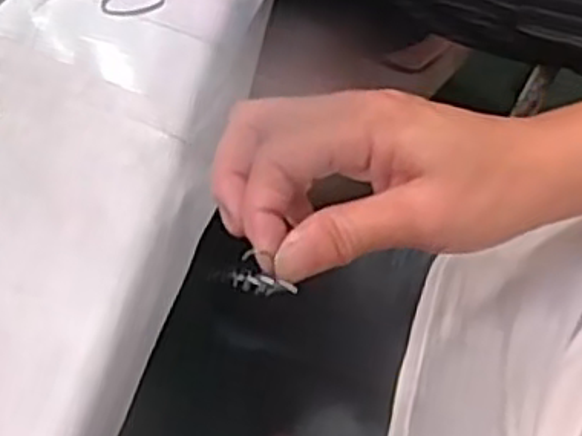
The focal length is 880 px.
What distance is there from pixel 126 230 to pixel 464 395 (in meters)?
0.191

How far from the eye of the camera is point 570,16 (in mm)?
593

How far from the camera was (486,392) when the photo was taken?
39.8 cm

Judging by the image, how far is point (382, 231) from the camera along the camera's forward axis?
0.314 m

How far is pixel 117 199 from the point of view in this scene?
0.472 m

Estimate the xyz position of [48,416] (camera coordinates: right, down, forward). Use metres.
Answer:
(-0.125, 0.102, 0.447)

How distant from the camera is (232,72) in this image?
19.72 inches

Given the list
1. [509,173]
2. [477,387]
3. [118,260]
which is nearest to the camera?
[509,173]

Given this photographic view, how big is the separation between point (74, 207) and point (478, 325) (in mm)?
215

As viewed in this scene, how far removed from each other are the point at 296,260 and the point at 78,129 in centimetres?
20.5

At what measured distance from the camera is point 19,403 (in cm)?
44.5

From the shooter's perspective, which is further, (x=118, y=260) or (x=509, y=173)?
(x=118, y=260)

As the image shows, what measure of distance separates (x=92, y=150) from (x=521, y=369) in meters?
0.242

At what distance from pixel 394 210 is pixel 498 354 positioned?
11.7 centimetres

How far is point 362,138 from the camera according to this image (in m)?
0.312

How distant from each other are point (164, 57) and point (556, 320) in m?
0.247

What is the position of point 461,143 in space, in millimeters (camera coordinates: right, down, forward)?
(59, -27, 317)

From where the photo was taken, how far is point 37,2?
0.480m

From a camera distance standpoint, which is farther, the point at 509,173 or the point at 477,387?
the point at 477,387

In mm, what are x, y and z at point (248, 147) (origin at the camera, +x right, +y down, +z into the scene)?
(-16, -27, 329)

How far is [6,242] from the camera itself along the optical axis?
18.10 inches

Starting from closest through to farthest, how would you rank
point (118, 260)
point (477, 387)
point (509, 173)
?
point (509, 173) → point (477, 387) → point (118, 260)
